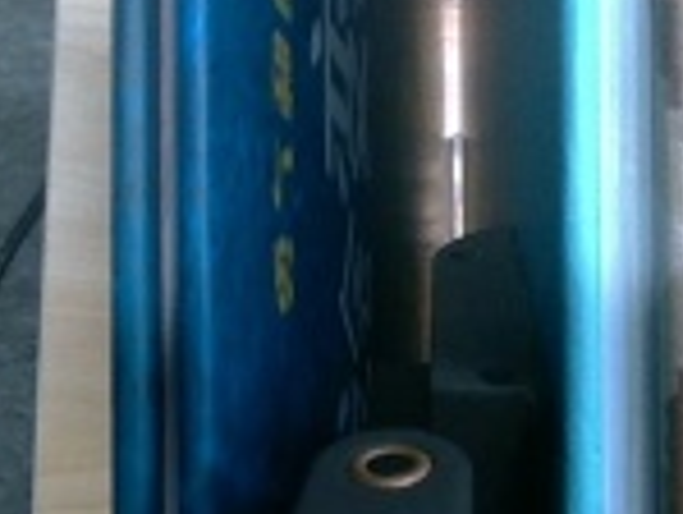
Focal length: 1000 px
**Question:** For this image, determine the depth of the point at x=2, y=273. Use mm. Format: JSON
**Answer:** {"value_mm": 938}

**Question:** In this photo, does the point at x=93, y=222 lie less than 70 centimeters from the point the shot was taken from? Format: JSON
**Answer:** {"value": true}

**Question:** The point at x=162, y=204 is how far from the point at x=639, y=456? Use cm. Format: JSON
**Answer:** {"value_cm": 4.3}

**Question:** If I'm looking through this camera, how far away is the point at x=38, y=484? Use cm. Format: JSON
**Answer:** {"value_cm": 32.8}

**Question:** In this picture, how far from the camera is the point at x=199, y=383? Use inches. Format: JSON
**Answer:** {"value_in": 3.3}

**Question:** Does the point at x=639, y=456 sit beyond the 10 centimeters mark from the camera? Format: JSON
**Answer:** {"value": false}

